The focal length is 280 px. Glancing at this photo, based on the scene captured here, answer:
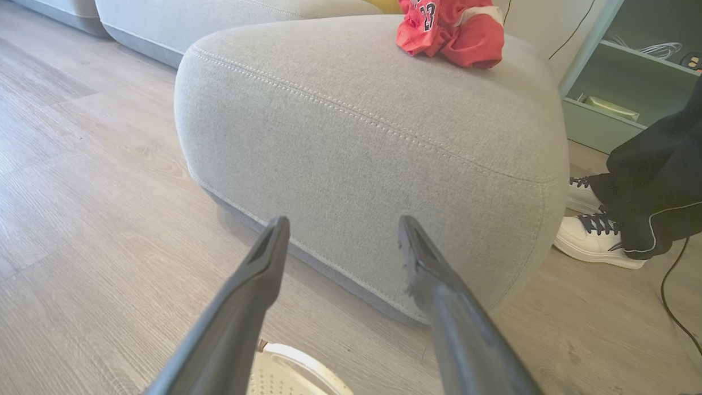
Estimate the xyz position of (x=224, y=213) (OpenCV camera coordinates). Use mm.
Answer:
(-274, 36, 604)

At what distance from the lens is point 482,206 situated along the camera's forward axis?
0.863 ft

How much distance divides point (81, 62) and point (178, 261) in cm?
116.5

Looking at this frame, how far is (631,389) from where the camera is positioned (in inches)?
18.10

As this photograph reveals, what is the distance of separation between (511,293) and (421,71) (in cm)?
28.2

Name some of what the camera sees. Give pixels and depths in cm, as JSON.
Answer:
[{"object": "printed red garment", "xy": [444, 29], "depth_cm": 36.8}]

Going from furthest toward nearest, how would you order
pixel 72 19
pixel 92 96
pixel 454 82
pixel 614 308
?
pixel 72 19 > pixel 92 96 > pixel 614 308 > pixel 454 82

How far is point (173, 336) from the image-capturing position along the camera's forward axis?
1.337ft

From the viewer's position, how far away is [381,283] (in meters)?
0.367

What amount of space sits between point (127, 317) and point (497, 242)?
521mm

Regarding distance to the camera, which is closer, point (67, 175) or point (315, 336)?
point (315, 336)

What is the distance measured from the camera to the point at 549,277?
635 millimetres

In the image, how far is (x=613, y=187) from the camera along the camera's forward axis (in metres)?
0.738

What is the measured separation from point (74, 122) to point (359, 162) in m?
0.938

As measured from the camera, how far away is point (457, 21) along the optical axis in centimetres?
36.8

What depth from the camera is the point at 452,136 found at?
0.272 m

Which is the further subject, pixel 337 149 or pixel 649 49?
pixel 649 49

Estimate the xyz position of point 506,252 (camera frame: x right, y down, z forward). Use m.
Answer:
(0.154, 0.055, 0.277)
